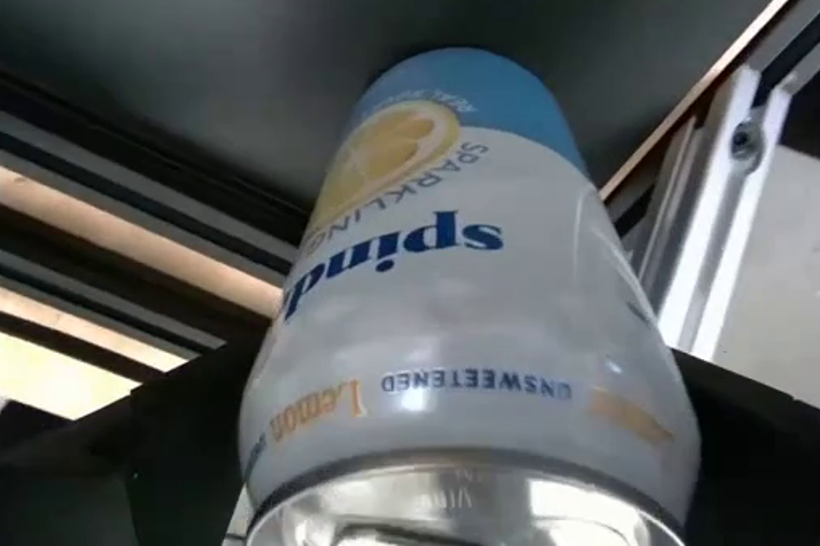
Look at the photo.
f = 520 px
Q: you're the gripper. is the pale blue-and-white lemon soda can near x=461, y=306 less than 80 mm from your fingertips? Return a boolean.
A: true
